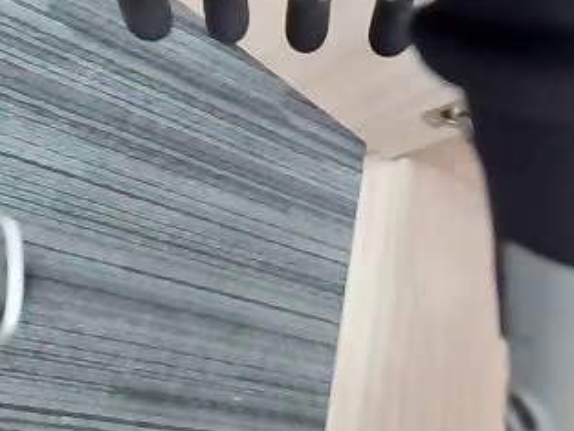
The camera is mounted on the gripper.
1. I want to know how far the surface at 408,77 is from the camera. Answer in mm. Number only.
453
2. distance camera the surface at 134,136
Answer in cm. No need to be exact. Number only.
49
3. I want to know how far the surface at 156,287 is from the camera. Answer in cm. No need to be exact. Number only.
48
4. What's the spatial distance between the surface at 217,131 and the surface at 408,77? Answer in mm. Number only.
191
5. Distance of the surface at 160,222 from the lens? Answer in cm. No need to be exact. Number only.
49
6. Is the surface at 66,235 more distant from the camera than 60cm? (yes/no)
No
